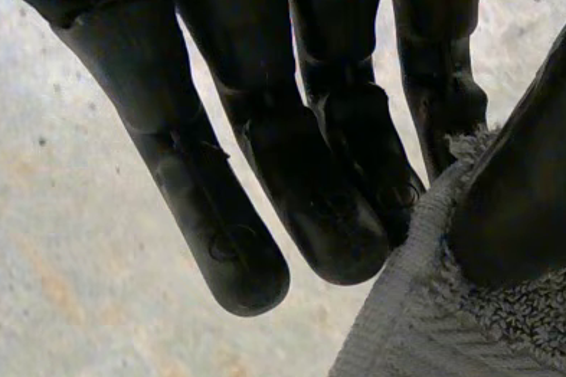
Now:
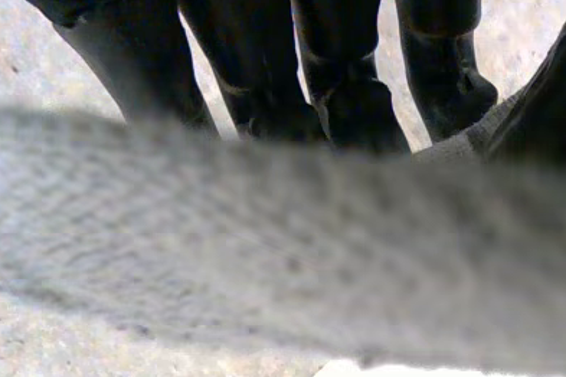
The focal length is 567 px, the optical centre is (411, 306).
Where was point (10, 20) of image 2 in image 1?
[257, 358]
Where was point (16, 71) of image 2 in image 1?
out of view
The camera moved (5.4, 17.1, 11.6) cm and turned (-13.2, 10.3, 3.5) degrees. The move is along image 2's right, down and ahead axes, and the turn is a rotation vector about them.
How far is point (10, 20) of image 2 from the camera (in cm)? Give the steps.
Same point in image 1: (257, 358)
Lens distortion: small
Corrected for the turn = (257, 358) rotated by (13.2, -10.3, -3.5) degrees = (139, 239)
Disparity in y = 239 - 20 = 219 px
Pixels from centre = 239 - 306 = -67 px
Depth = (focal length * move down - pixels from centre * move ahead) / disparity = (567 * 17.1 - (-67) * 11.6) / 219 = (9695.7 - (-777.2)) / 219 = 10472.9 / 219 = 47.8 cm
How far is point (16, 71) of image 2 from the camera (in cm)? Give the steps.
Same point in image 1: out of view, so can't triangulate
Depth ≈ 47.2 cm
